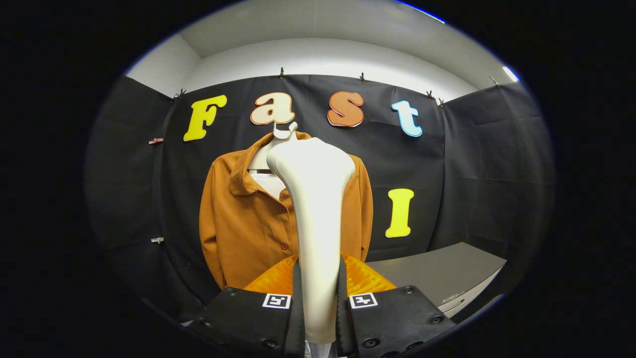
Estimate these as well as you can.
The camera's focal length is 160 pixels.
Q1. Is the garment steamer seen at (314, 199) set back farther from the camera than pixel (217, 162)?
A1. No.

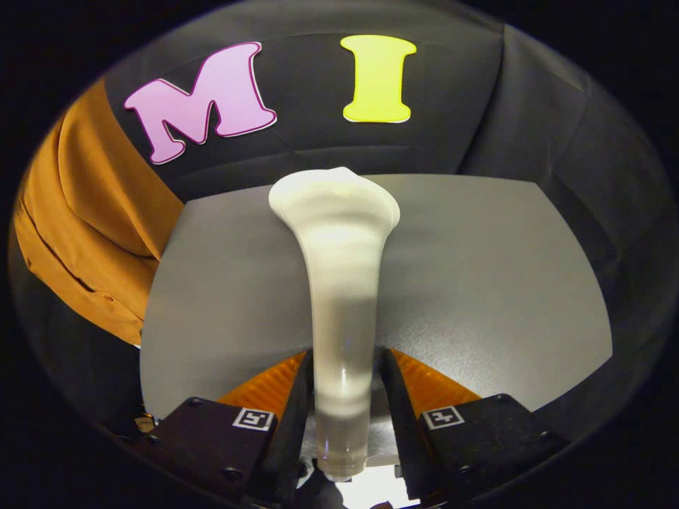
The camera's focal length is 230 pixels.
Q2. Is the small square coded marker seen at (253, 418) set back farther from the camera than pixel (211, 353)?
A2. No.

